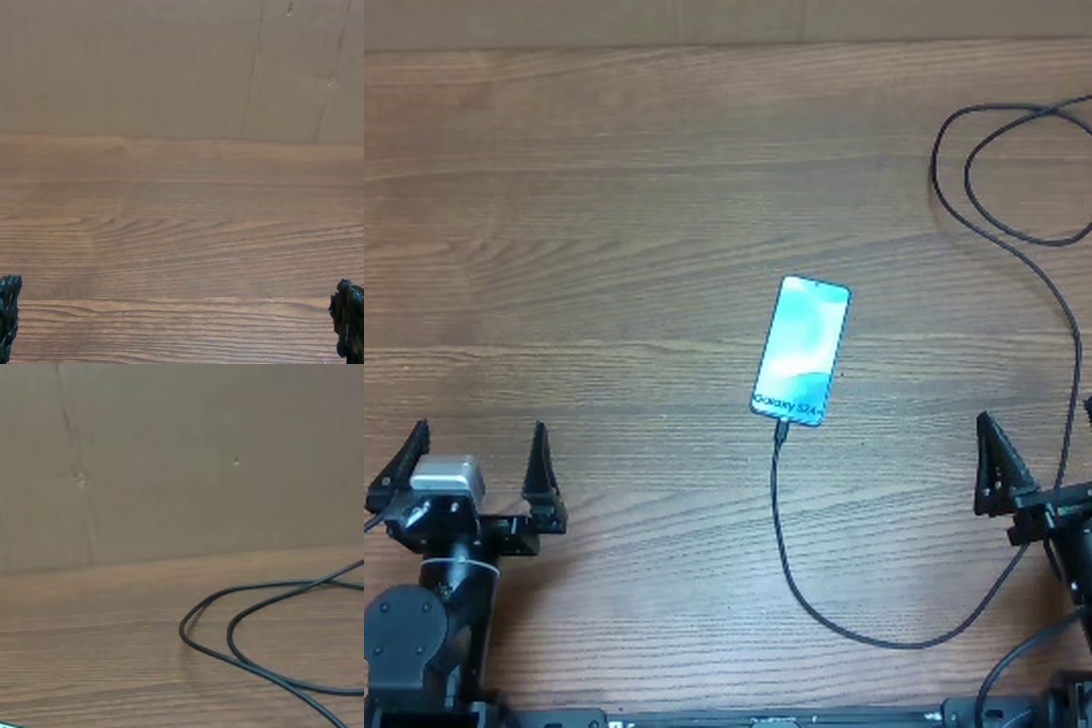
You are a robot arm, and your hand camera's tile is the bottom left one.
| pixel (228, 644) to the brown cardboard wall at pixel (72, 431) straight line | 319 millimeters |
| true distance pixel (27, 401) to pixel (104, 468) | 123 millimeters |
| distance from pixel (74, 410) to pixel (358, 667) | 410 millimeters |
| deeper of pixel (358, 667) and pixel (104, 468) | Pixel (104, 468) |
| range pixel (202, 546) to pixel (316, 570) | 141 millimeters |
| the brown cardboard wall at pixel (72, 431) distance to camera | 589 millimeters |
